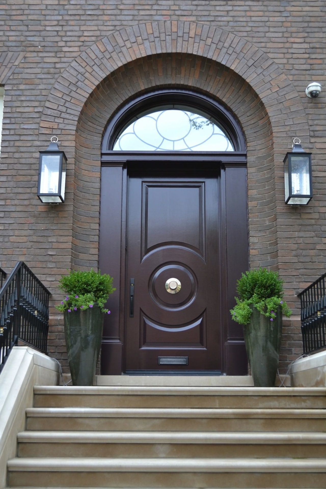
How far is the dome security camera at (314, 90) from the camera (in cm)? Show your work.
Edge pixels: (313, 81), (313, 98)
Physical span: about 18.9 cm
Span in pixels = 98 - 81 = 17 px
Focal length: about 520 px
Depth = focal length * physical span / span in pixels = 520 * 18.9 / 17 = 578.1 cm
